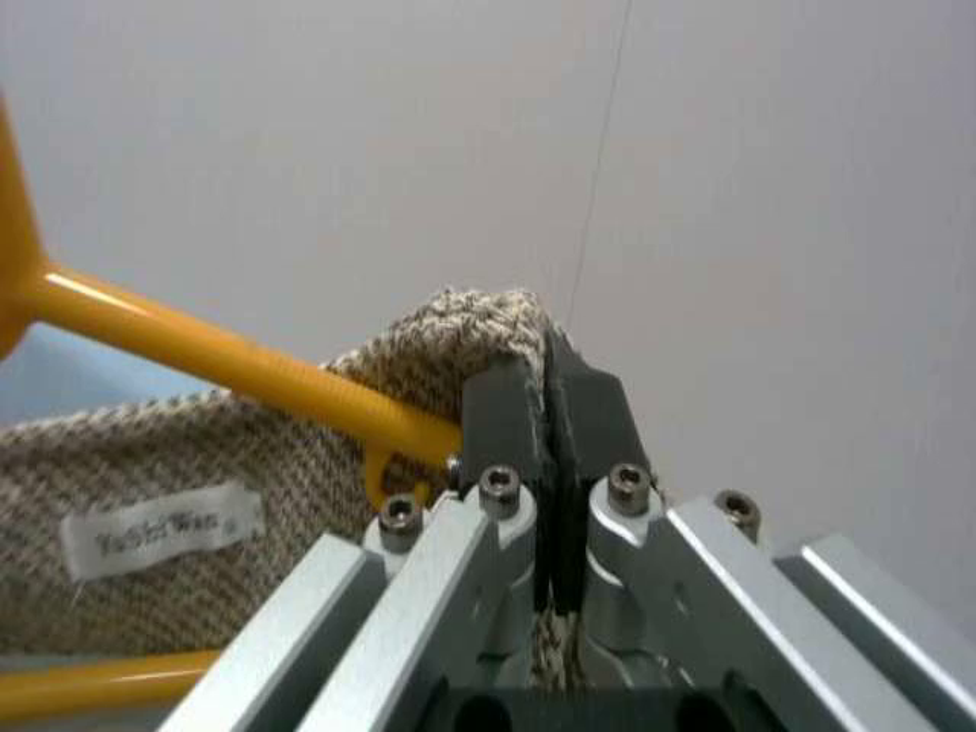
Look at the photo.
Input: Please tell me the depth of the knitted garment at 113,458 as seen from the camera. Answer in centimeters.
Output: About 14.8 cm
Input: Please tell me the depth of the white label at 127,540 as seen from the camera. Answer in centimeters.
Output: About 14.9 cm
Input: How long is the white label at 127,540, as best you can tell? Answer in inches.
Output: About 2.4 in
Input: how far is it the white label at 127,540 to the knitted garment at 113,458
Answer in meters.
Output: About 0.019 m
